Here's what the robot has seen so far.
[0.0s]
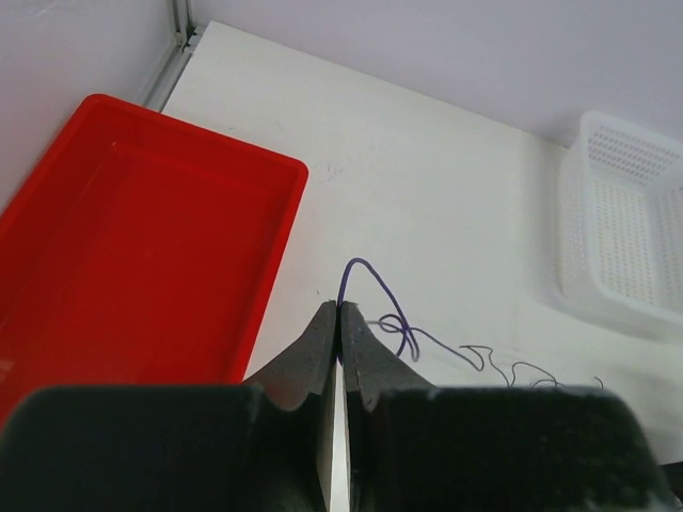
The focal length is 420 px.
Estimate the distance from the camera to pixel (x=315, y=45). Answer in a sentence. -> The distance between the camera and pixel (x=315, y=45) comes out to 73.6 cm.
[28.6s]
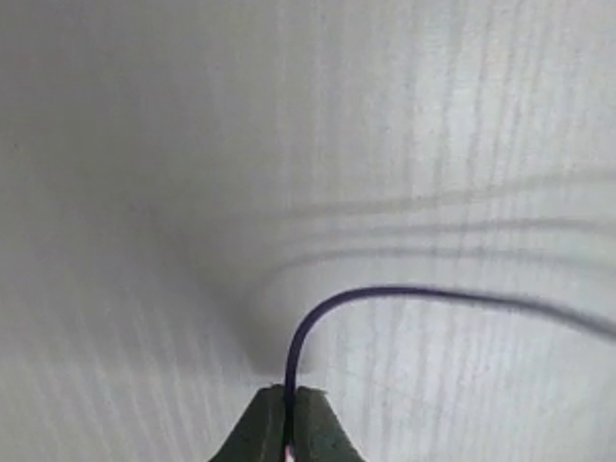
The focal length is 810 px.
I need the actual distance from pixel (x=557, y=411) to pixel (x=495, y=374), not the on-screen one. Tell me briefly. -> As the crow flies, pixel (x=557, y=411) to pixel (x=495, y=374) is 1.8 cm.
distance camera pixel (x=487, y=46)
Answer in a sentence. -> The estimated depth of pixel (x=487, y=46) from the camera is 12.4 cm.
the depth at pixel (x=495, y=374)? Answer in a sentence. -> From where the picture was taken, pixel (x=495, y=374) is about 15.8 cm away.
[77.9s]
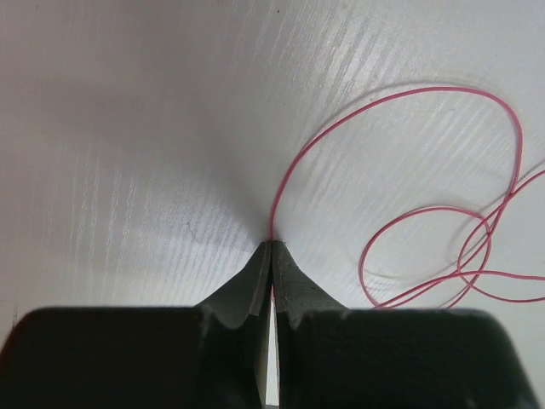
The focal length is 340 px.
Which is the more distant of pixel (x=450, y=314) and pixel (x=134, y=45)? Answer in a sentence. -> Of the pair pixel (x=450, y=314) and pixel (x=134, y=45), the one farther out is pixel (x=134, y=45).
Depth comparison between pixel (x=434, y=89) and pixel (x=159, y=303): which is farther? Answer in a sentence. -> As for pixel (x=434, y=89) and pixel (x=159, y=303), the farther away is pixel (x=159, y=303).
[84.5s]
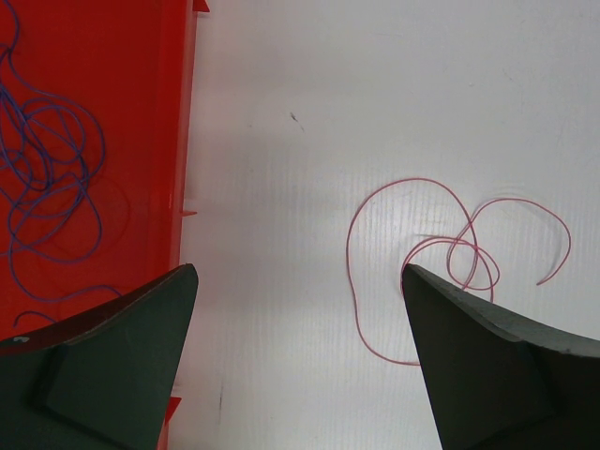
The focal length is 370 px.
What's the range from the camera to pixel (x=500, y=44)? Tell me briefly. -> The range from the camera to pixel (x=500, y=44) is 27.1 cm.
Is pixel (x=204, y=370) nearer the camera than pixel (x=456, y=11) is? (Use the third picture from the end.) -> no
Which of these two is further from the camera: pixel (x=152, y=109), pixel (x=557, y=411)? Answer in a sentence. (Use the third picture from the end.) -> From the camera's viewpoint, the farther of pixel (x=152, y=109) and pixel (x=557, y=411) is pixel (x=557, y=411).
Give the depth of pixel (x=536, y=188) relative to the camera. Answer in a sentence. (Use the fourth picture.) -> Relative to the camera, pixel (x=536, y=188) sits at a depth of 27.9 cm.
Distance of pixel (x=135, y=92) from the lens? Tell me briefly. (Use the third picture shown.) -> Looking through the camera, pixel (x=135, y=92) is about 10.8 cm away.
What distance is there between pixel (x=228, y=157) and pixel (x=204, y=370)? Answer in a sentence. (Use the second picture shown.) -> The real-world distance between pixel (x=228, y=157) and pixel (x=204, y=370) is approximately 4.5 cm.
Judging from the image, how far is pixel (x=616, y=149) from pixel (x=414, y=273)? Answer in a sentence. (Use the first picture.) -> The real-world distance between pixel (x=616, y=149) and pixel (x=414, y=273) is approximately 46.4 cm.
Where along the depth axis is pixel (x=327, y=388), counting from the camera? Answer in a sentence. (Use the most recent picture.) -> From where the picture was taken, pixel (x=327, y=388) is about 29.3 cm away.
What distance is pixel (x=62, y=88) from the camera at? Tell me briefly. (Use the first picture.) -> The z-distance from the camera to pixel (x=62, y=88) is 50.4 cm.
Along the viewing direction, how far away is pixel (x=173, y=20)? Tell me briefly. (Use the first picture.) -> The depth of pixel (x=173, y=20) is 73.1 cm.
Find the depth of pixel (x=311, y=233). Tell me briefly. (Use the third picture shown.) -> The camera sees pixel (x=311, y=233) at a depth of 14.8 cm.
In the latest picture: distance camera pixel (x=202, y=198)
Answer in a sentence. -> Seen from the camera, pixel (x=202, y=198) lies at a depth of 28.2 cm.
